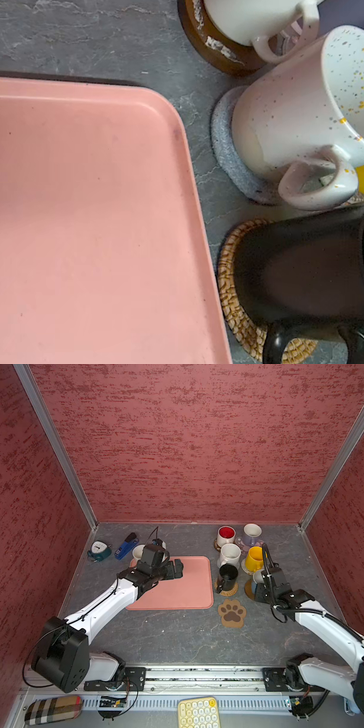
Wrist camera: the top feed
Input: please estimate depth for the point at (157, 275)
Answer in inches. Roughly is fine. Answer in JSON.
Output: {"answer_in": 12}
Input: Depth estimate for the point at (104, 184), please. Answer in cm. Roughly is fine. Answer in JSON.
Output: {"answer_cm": 29}
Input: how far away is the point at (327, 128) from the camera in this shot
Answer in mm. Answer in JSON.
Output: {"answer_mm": 297}
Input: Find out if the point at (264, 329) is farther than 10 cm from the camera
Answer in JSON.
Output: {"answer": true}
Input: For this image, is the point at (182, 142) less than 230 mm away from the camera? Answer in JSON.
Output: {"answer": false}
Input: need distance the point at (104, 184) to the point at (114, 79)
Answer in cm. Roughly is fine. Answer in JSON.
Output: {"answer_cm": 9}
